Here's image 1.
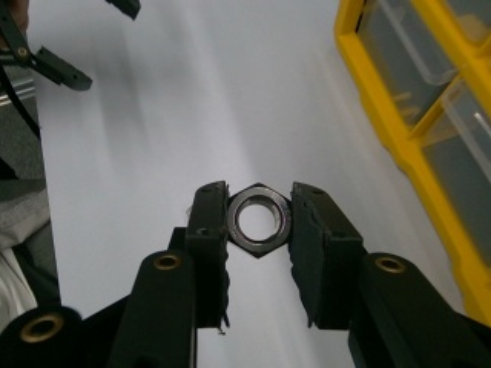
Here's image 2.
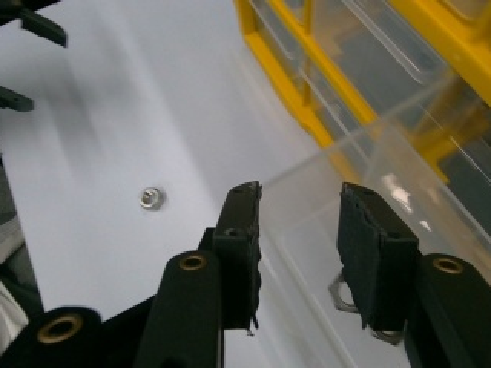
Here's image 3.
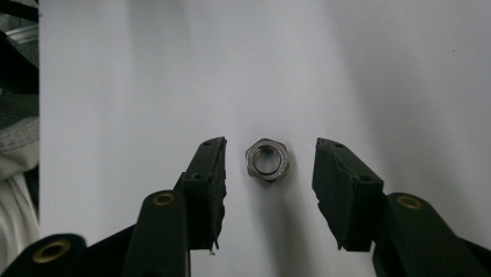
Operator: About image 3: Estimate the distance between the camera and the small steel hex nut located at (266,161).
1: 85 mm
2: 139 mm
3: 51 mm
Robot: 2
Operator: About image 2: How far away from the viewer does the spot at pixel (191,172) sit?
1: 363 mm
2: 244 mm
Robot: 1
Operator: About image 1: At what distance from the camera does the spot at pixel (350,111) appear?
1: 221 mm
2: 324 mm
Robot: 2
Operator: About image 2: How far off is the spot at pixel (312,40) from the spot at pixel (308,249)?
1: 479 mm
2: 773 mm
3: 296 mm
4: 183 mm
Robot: 4
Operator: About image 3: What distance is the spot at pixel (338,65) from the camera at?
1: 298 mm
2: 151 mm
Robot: 2
